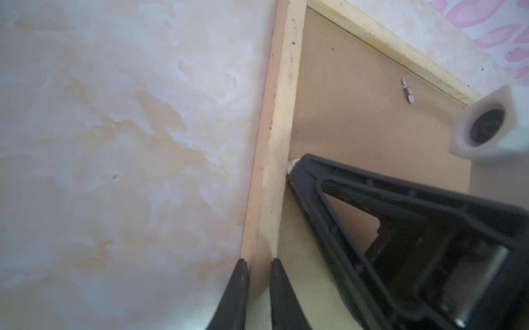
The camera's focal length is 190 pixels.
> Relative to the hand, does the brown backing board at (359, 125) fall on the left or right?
right
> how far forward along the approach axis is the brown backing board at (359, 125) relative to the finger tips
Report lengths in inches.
around 4 inches
